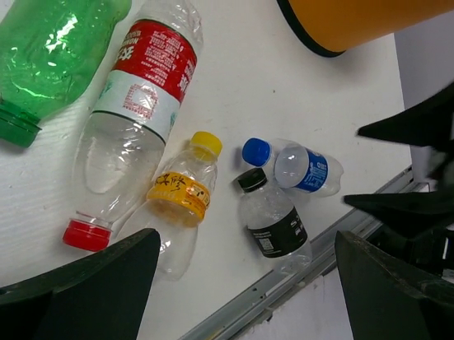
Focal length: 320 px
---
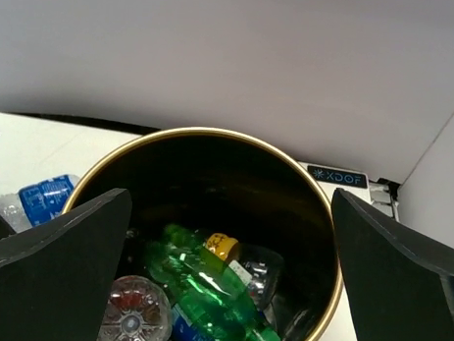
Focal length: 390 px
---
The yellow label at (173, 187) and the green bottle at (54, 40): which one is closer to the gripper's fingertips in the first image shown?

The yellow label.

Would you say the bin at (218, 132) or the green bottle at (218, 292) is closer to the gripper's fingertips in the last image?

The bin.

